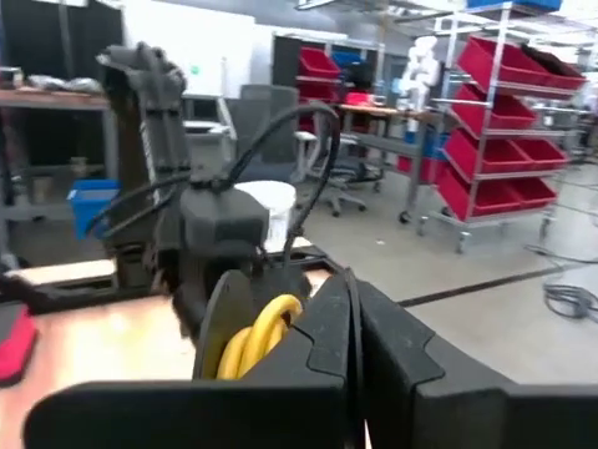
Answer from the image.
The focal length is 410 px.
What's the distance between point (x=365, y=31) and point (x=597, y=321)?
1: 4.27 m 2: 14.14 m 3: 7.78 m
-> 1
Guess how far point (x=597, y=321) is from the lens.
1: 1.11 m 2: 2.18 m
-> 2
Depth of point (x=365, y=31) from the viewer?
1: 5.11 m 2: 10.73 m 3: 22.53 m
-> 1
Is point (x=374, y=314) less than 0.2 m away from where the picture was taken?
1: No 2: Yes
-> 2
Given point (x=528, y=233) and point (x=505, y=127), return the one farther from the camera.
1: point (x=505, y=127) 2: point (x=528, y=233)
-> 2
